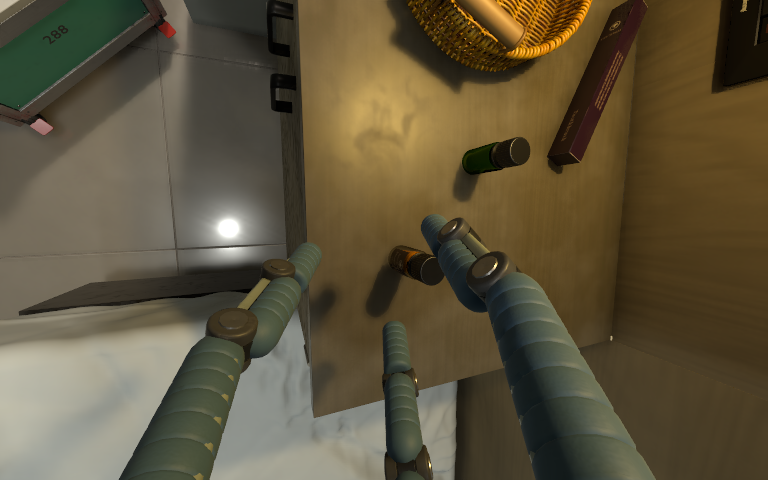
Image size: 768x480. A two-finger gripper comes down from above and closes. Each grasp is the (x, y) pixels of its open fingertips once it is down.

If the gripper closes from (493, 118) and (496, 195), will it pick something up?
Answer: Yes

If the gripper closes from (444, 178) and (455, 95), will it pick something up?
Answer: No

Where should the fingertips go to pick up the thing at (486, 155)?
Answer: [[488, 131], [495, 182]]

